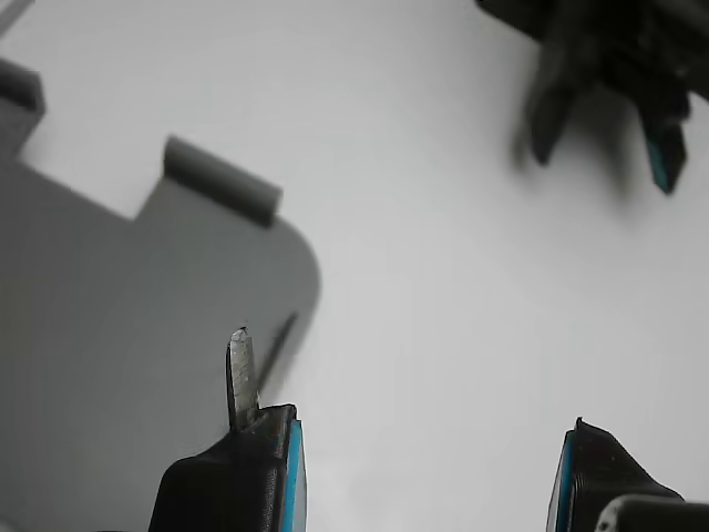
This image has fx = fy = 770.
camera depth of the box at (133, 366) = 289 millimeters
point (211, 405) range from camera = 290 millimeters
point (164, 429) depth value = 281 millimeters
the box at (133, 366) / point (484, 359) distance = 180 millimeters
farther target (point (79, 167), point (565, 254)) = Point (565, 254)
